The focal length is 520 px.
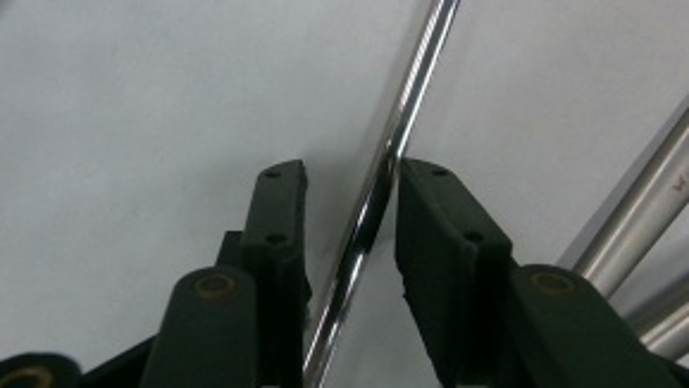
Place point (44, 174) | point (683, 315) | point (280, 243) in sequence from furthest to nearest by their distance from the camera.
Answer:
point (683, 315) > point (44, 174) > point (280, 243)

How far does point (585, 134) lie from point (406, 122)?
0.042m

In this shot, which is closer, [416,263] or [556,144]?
[416,263]

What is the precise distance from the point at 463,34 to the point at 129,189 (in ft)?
0.262

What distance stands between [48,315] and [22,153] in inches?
1.41

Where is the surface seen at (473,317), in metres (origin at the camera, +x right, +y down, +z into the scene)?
(0.018, 0.017, 0.076)

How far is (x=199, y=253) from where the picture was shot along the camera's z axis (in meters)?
0.113

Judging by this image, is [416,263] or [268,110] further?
[268,110]

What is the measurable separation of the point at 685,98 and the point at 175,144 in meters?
0.116

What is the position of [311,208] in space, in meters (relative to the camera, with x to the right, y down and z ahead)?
(-0.008, 0.003, 0.115)

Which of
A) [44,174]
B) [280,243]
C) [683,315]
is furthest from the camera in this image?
[683,315]

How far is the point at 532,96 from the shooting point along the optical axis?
11.8 centimetres

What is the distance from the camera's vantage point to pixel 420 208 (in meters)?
0.086

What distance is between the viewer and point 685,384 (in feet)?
0.216

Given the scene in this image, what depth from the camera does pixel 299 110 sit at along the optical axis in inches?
4.38

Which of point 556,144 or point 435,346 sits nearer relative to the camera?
point 435,346

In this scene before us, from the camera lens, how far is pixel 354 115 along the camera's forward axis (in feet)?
0.371

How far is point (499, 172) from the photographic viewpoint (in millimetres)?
119

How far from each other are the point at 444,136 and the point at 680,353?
7.6 centimetres

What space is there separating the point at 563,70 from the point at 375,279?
6.3cm

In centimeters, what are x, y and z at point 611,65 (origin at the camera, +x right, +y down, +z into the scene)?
(6.0, -2.9, 11.9)

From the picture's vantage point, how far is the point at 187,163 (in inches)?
4.31

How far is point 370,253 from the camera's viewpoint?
4.64 inches
